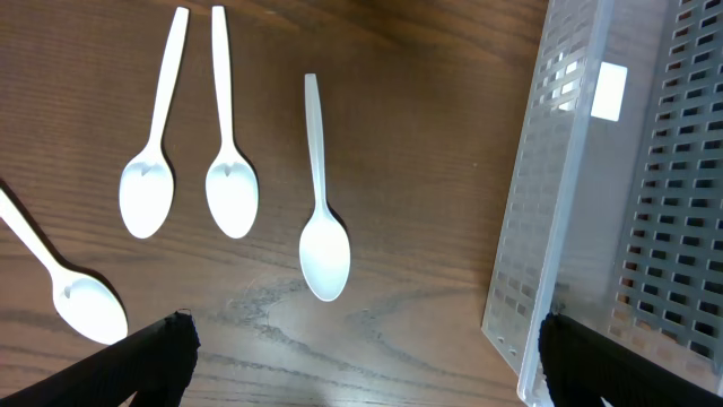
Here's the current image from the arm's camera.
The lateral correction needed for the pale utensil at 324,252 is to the left.
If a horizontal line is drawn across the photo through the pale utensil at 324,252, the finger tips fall below it.
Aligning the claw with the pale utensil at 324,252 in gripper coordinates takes 30 millimetres to the left and 85 millimetres down.
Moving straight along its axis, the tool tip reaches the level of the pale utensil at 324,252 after 165 millimetres.
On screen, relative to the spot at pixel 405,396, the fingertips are higher.
